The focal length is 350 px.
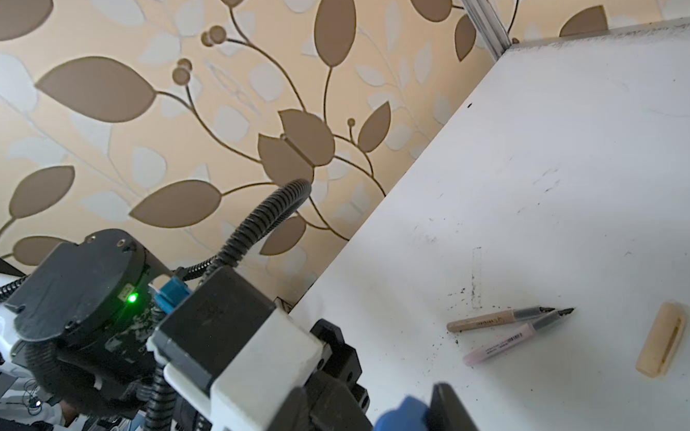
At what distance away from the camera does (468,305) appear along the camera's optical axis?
41.4 centimetres

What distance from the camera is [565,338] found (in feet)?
1.030

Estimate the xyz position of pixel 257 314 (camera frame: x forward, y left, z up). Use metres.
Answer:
(0.118, 0.028, -0.030)

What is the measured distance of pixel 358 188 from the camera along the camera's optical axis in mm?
771

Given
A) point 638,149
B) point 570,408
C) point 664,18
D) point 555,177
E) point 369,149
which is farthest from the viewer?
point 369,149

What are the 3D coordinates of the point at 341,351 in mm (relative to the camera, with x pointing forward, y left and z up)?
(204, 1, -73)

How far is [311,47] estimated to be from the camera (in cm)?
65.8

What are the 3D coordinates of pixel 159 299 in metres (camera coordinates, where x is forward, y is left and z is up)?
(0.131, 0.066, -0.028)

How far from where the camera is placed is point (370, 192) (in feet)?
2.571

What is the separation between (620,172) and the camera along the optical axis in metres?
0.367

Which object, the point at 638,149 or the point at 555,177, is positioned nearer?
the point at 638,149

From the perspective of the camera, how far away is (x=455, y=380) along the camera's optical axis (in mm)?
372

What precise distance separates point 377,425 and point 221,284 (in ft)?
0.222

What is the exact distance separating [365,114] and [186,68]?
1.110 feet

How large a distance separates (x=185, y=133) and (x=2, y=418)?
1.059m

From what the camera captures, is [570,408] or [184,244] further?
[184,244]

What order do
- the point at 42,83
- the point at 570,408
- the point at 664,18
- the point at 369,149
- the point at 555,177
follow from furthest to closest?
1. the point at 369,149
2. the point at 42,83
3. the point at 664,18
4. the point at 555,177
5. the point at 570,408

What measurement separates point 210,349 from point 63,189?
0.660 metres

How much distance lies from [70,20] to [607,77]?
0.793 m

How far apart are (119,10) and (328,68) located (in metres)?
0.342

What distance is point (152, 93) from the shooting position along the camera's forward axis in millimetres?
607

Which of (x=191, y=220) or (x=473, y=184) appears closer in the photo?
(x=473, y=184)

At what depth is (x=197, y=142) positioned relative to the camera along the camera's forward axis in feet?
2.129
